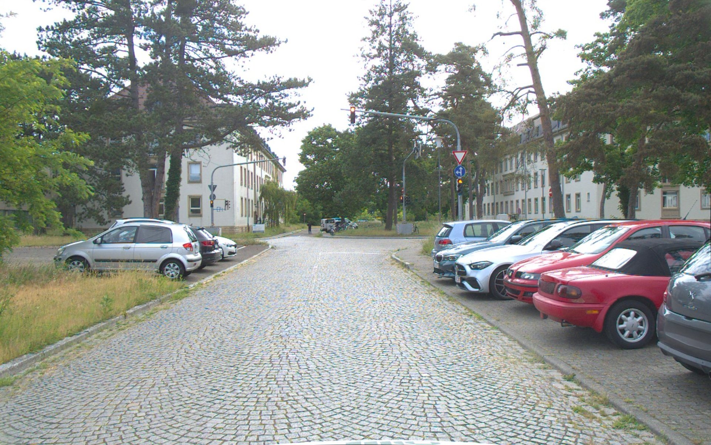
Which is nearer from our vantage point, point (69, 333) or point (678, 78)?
point (69, 333)

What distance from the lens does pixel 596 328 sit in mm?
7532

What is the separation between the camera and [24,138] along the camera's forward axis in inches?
698

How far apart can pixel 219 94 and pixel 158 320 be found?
97.8 feet

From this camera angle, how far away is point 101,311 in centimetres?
975

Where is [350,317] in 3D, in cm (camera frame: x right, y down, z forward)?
(-18, 148, 940)

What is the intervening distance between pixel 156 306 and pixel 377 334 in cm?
549

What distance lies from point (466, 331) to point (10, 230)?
36.1 ft

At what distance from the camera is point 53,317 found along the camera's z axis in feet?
30.3

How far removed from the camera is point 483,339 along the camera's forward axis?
7914mm

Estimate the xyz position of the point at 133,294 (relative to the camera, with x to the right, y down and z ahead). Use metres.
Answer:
(-4.45, 1.41, 11.68)

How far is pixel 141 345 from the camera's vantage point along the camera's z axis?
25.4 feet

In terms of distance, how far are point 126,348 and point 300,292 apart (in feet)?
18.0

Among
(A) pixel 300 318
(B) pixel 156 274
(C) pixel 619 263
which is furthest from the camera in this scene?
(B) pixel 156 274

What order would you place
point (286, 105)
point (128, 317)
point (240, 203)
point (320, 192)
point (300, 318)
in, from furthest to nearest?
point (320, 192), point (240, 203), point (286, 105), point (128, 317), point (300, 318)

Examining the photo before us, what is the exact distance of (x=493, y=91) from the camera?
35.8 metres

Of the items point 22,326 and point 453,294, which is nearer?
point 22,326

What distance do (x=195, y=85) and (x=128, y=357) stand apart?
28.7m

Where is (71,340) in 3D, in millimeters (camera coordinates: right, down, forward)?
(-3896, 1552, 8045)

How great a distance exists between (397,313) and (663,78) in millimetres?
12801

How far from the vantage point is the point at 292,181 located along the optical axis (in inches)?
2971

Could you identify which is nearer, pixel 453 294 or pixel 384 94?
pixel 453 294

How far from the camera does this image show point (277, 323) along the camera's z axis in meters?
8.98
